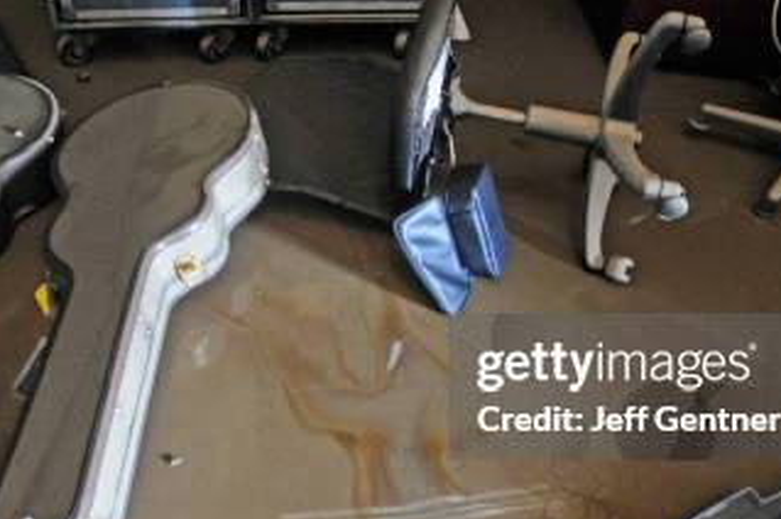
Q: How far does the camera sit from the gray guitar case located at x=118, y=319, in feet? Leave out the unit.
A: 4.8
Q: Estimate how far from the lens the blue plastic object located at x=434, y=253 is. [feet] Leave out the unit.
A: 5.5
